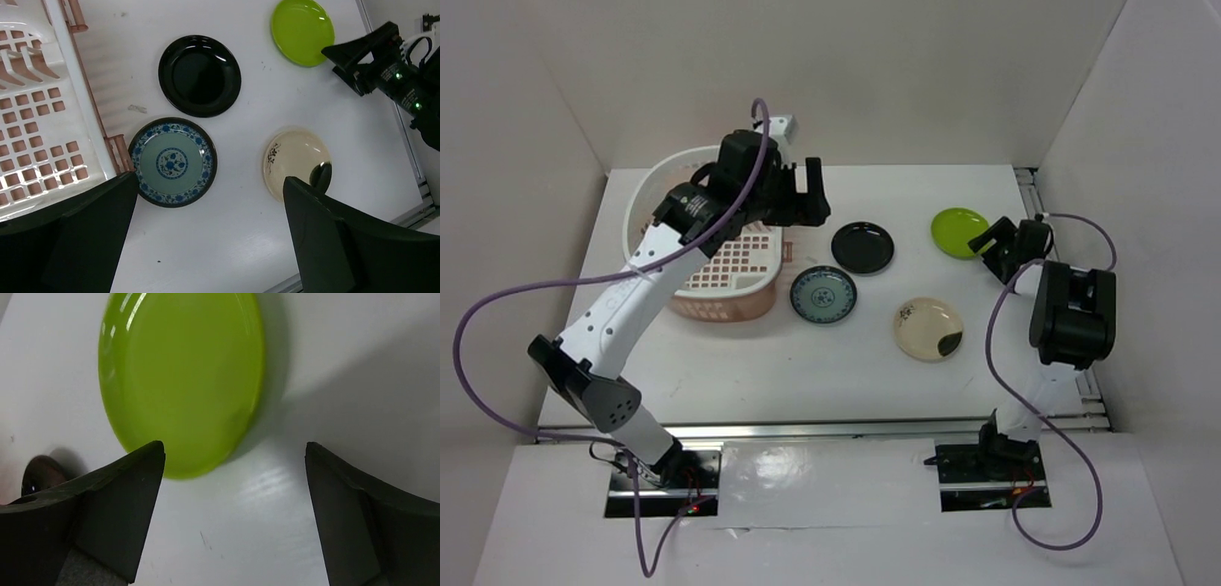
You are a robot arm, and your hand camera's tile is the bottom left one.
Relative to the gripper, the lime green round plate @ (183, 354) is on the left.
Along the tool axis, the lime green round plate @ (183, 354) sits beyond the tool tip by 68 millimetres.
